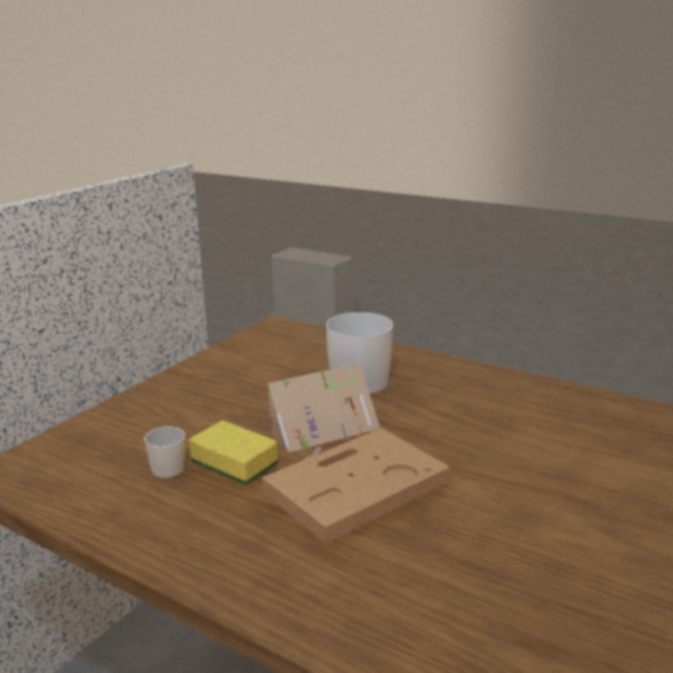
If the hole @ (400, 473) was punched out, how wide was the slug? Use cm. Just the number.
4.6
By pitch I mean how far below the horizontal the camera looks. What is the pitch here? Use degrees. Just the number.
22
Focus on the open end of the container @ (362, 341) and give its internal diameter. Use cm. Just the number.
10.7
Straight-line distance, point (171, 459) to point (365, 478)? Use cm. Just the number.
26.3
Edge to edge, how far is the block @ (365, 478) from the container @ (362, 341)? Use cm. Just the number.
15.3
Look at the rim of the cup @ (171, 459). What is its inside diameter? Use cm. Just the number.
5.2
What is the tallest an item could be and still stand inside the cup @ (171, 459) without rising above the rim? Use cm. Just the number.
4.6
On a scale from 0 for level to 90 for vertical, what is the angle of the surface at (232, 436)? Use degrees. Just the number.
0
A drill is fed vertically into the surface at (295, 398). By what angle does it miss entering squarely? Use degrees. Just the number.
51
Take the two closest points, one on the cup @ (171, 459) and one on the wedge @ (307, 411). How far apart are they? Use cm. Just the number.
13.9
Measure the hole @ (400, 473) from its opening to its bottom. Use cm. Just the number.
0.7
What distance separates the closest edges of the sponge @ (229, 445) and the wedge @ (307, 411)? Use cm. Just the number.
3.0
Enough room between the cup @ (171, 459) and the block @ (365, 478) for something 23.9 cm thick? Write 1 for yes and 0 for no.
0
